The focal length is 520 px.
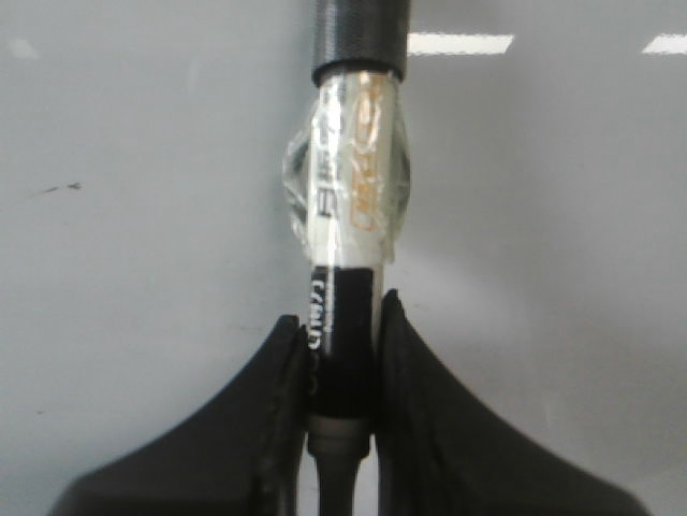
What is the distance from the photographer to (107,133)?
0.431 ft

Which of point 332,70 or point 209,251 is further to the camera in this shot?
point 209,251

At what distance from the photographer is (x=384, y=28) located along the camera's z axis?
10.7 centimetres

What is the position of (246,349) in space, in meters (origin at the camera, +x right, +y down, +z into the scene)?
(-0.028, 0.033, 0.151)

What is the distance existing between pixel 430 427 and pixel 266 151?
0.085m

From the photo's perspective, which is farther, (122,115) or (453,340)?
(453,340)

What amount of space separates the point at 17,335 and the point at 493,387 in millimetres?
136

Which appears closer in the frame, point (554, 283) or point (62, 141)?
point (62, 141)

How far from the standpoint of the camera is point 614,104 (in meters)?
0.142

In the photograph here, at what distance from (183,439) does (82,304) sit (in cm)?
8.7

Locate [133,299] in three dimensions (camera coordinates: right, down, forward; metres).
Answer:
(-0.057, 0.018, 0.143)

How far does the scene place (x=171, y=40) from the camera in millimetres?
127

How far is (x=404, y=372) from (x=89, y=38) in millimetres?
105

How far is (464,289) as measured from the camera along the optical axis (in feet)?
0.500

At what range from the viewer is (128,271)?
0.464 ft

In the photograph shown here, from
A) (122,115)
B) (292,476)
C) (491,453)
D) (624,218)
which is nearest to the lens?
(491,453)

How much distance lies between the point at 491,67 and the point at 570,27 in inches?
0.88

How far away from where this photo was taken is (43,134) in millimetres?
130

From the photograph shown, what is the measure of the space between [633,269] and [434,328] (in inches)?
2.41

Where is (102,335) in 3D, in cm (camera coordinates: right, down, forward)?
(-6.6, 2.8, 14.5)

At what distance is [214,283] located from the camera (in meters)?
0.145

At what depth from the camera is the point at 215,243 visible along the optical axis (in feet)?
0.464

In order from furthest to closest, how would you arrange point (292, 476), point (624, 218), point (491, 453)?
point (624, 218)
point (292, 476)
point (491, 453)
